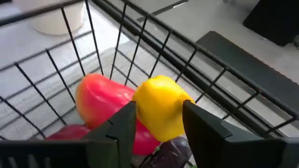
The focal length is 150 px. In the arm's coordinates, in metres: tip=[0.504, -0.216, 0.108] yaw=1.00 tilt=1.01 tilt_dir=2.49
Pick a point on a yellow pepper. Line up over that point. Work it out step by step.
Yellow pepper: pixel (159, 112)
Going straight down, the gripper lands at: (163, 109)
Error right in the picture ≈ -0.003 m
Error up in the picture ≈ -0.002 m
Picture right, in the arm's axes = (cos(yaw), sin(yaw)) = (cos(1.00), sin(1.00)) = (0.540, 0.841)
Picture up, in the arm's axes = (-sin(yaw), cos(yaw)) = (-0.841, 0.540)
Move = error right × picture right + error up × picture up = -0.003 × (0.540, 0.841) + (-0.002) × (-0.841, 0.540) = (0.000, -0.004) m
Goal = tip + move = (0.504, -0.216) + (0.000, -0.004) = (0.504, -0.220) m
Distance to move = √(0.000² + (-0.004)²) = 0.004 m
Lined up before the move (within 0.02 m)? 0.004 < 0.02, so yes
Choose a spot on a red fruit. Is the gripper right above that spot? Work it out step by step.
Red fruit: pixel (100, 103)
Going straight down, the gripper lands at: (163, 109)
Error right in the picture ≈ -0.052 m
Error up in the picture ≈ 0.022 m
Picture right, in the arm's axes = (cos(yaw), sin(yaw)) = (cos(1.00), sin(1.00)) = (0.540, 0.841)
Picture up, in the arm's axes = (-sin(yaw), cos(yaw)) = (-0.841, 0.540)
Move = error right × picture right + error up × picture up = -0.052 × (0.540, 0.841) + 0.022 × (-0.841, 0.540) = (-0.047, -0.032) m
Goal = tip + move = (0.504, -0.216) + (-0.047, -0.032) = (0.457, -0.248) m
Distance to move = √((-0.047)² + (-0.032)²) = 0.057 m
Lined up (within 0.02 m)? 0.057 ≥ 0.02, so no
